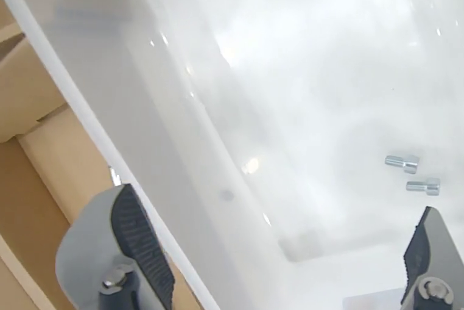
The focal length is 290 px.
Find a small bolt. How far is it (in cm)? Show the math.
Position in the image: (431, 187)
Edge pixels: (406, 186), (439, 186)
Size in pixels = 439 - 406 = 33 px
Real size ~ 2.2 cm
Depth = focal length * real size / size in pixels = 290 * 2.2 / 33 = 19.3 cm
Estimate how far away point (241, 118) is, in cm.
22.3
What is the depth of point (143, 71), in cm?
19.5
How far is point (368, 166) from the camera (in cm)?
20.9
